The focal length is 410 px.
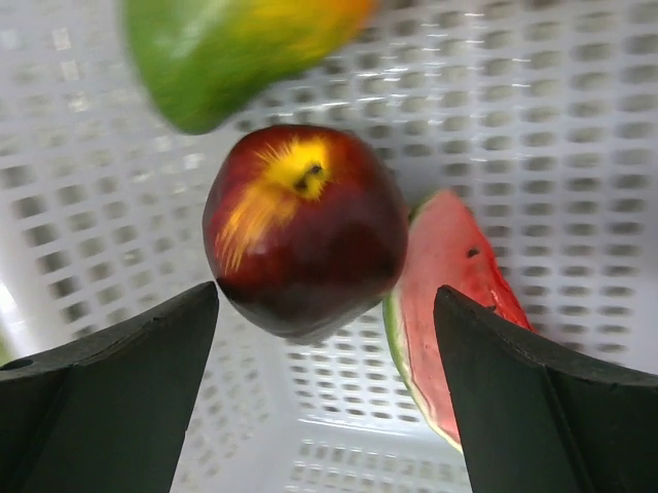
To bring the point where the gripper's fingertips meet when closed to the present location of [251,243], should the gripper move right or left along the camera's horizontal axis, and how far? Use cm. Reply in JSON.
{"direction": "left", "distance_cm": 2.2}

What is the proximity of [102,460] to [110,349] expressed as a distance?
0.022m

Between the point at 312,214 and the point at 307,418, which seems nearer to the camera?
the point at 312,214

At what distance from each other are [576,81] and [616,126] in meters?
0.022

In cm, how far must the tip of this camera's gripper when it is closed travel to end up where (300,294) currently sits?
1.9

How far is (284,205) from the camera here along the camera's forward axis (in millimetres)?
127

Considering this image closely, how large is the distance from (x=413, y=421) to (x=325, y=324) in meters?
0.123

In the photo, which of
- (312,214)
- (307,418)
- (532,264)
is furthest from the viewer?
(307,418)

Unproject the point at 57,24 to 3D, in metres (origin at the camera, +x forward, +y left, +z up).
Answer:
(0.132, 0.092, 0.073)

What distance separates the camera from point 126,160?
0.160 meters

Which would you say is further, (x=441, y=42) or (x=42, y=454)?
(x=441, y=42)

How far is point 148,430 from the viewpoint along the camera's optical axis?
99 mm

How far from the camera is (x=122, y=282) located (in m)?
0.164

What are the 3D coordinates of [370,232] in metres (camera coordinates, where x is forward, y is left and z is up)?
(0.135, -0.011, 0.004)

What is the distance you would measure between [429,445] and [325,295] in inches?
5.83

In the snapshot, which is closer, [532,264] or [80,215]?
[80,215]

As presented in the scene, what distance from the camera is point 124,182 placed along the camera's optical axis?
160 millimetres

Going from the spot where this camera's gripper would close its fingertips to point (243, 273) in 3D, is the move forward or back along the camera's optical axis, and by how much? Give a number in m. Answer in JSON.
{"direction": "back", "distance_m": 0.020}

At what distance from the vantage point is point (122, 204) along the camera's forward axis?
0.160 m

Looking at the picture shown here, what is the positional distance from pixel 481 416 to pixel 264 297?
2.83 inches

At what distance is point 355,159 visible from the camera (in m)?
0.138

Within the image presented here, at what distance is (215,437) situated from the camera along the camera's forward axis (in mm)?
214

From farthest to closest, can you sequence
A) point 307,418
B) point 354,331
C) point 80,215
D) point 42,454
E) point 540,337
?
1. point 307,418
2. point 354,331
3. point 80,215
4. point 540,337
5. point 42,454

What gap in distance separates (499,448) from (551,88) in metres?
0.126

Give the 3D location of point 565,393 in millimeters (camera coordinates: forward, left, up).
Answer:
(63, -36, -24)

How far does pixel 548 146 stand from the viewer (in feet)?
0.512

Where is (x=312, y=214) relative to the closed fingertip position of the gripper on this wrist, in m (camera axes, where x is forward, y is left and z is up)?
(-0.022, 0.003, 0.028)
